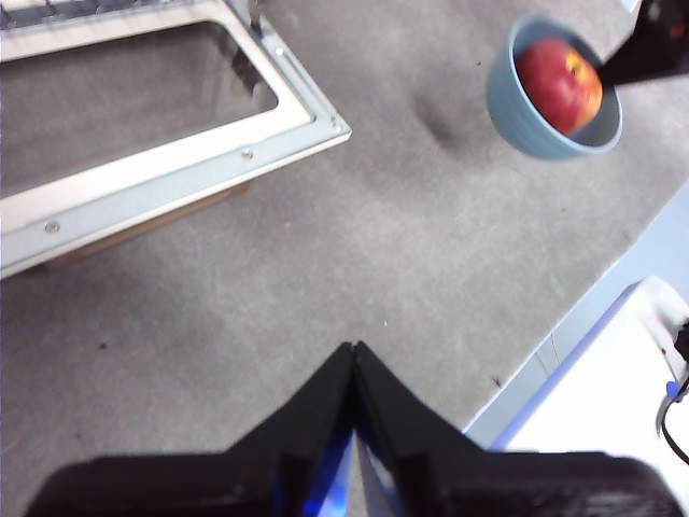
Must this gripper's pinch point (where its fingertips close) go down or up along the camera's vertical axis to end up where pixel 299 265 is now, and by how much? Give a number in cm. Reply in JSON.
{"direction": "up", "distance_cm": 2.5}

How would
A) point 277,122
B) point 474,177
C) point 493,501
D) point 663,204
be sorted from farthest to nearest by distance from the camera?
point 663,204 → point 474,177 → point 277,122 → point 493,501

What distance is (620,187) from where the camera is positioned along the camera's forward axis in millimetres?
540

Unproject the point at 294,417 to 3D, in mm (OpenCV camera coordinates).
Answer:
(-11, 29, 90)

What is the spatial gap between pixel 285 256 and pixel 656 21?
1.011ft

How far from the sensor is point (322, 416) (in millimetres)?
90

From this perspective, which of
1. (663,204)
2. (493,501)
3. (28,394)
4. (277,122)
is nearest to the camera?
(493,501)

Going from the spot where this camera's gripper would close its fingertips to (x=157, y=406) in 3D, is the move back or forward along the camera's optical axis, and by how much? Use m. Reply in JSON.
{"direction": "forward", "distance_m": 0.160}

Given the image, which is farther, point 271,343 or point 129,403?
point 271,343

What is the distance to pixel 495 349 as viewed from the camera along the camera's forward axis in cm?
38.8

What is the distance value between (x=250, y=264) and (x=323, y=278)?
5.4 centimetres

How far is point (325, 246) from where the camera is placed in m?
0.37

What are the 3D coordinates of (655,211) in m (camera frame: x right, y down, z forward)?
(0.335, -0.053, 0.545)

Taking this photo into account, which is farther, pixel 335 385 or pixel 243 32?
pixel 243 32

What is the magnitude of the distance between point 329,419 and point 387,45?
47.2 cm

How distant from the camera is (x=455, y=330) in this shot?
382 mm

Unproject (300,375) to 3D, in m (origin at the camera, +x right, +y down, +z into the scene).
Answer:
(-0.034, 0.076, 0.321)

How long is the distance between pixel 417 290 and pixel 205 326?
16.3 cm

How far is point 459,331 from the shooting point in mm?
382

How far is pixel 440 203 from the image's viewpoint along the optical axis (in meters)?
0.43

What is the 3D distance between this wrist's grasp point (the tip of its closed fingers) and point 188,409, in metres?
0.20

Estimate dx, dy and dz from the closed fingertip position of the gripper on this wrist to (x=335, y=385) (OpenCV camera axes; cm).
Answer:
(-0.5, -0.3, -2.0)

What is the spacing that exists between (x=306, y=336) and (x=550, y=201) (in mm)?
296

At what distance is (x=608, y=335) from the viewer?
0.44 metres

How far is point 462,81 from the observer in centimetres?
51.4
